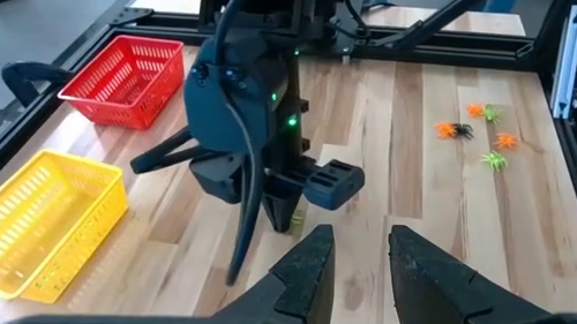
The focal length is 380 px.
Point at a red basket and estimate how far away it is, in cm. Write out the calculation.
Position in the image: (119, 91)
Edge pixels: (96, 121), (156, 39)
Apparent span = √((156 - 96)² + (121 - 39)²) = 102 px
Actual span ≈ 15.5 cm
Depth = focal length × actual span / apparent span = 380 × 15.5 / 102 = 57.7 cm
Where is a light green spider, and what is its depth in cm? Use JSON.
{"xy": [494, 158], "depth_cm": 48.4}
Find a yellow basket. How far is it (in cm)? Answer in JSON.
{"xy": [35, 232], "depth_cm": 42.0}
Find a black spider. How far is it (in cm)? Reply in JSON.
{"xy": [463, 129], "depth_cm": 51.9}
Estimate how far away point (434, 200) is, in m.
0.447
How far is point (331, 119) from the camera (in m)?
0.537
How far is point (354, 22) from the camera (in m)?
0.646
